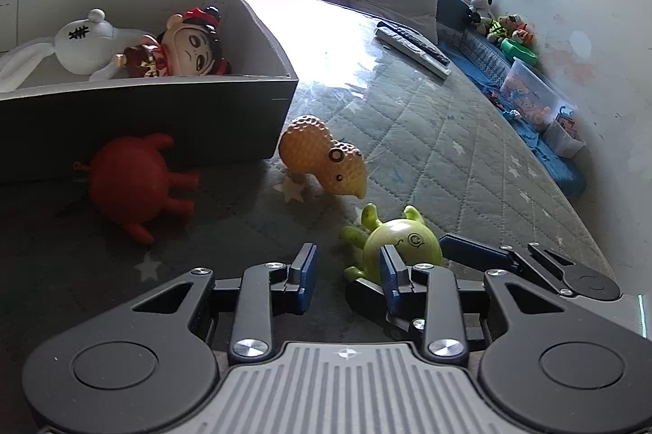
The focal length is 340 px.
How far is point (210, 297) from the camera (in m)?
0.09
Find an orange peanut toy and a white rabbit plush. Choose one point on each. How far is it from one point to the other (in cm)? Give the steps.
Orange peanut toy: pixel (307, 145), depth ≈ 21.8 cm
White rabbit plush: pixel (87, 46), depth ≈ 18.6 cm
Difference in the image plane ≈ 19.1 cm
Depth difference = 21.8 − 18.6 = 3.2 cm
Straight-line distance = √(difference in the image plane² + depth difference²) = √(19.1² + 3.2²) = 19.4 cm
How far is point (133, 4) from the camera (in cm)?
24.2
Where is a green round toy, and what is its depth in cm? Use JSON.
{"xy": [415, 243], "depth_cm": 17.6}
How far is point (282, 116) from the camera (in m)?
0.22
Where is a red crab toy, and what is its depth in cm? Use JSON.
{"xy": [129, 176], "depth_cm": 14.1}
